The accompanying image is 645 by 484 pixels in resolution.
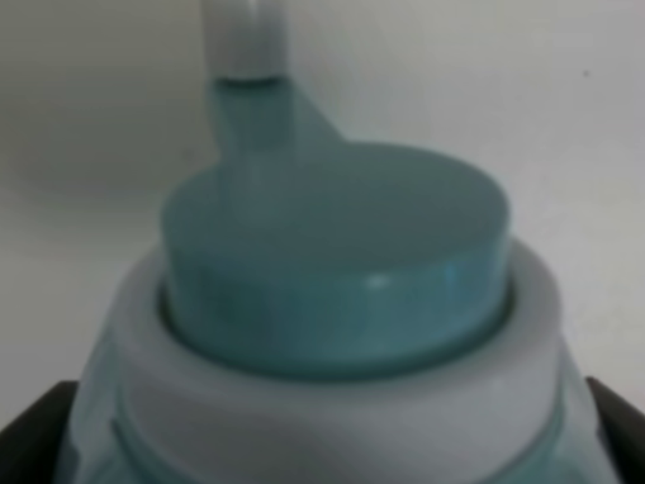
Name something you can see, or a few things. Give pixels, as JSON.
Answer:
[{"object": "sharpener", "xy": [333, 355]}]

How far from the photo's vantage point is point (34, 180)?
0.657 ft

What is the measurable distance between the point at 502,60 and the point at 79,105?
0.11 m

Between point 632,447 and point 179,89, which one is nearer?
point 632,447

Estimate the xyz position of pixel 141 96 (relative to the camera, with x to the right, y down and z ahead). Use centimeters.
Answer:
(-4.6, -3.7, 19.5)

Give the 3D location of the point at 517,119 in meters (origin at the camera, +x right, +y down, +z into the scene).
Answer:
(0.051, -0.032, 0.202)

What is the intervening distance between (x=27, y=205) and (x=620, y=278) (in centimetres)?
16.1

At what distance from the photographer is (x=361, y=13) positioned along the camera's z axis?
19.2 cm

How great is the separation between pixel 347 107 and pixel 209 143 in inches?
1.45

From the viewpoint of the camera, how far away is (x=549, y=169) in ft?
0.68

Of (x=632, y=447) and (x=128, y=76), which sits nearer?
(x=632, y=447)

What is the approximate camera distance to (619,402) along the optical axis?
105 millimetres

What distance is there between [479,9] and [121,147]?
0.10m

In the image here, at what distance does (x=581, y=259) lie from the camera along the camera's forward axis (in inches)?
8.42

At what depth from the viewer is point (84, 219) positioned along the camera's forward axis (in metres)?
0.20

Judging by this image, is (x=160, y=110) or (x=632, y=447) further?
(x=160, y=110)

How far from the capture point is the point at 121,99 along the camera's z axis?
0.20m

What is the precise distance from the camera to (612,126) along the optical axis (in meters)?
0.20
